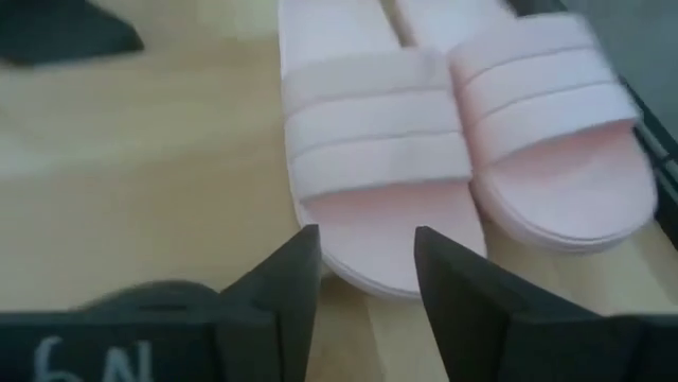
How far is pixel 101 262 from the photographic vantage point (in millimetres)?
184

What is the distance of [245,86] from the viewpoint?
9.70 inches

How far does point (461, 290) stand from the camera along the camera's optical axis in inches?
2.79

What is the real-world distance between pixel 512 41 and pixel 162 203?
0.22m

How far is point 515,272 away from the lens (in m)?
0.24

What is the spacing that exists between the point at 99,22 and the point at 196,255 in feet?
0.79

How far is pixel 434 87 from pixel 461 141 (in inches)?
1.20

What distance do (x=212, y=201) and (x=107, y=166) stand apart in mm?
74

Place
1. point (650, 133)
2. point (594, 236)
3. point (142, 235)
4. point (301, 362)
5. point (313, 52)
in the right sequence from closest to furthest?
point (301, 362), point (594, 236), point (142, 235), point (313, 52), point (650, 133)

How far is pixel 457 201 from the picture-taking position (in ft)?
0.61

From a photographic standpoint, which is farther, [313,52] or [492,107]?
[313,52]

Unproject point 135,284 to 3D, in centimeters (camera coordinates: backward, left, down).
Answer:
(-17.9, 10.9, 5.1)

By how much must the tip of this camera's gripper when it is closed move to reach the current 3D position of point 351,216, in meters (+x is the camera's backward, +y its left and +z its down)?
(-0.073, 0.004, -0.003)

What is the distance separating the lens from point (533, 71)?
0.17m

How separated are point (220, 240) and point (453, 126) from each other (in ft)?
0.46

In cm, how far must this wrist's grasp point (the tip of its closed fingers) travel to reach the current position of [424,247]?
2.1

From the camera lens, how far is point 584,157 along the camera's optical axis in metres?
0.18

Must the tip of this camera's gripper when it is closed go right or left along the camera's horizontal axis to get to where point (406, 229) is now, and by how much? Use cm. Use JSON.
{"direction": "right", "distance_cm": 2.5}

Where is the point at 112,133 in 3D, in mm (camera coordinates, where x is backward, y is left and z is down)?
(-224, 151, -37)

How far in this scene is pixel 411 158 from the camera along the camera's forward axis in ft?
0.54

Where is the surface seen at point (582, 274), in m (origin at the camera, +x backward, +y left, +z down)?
(-0.241, -0.175, 0.061)

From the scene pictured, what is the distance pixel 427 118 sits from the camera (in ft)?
0.55

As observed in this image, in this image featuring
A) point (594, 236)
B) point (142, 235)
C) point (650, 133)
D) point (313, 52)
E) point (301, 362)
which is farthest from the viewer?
point (650, 133)

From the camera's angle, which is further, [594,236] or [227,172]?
[227,172]

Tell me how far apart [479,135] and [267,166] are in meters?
0.13

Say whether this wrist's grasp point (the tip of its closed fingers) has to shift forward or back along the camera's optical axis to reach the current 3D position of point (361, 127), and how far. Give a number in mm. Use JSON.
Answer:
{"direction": "forward", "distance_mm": 54}

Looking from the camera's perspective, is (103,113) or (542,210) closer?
(542,210)
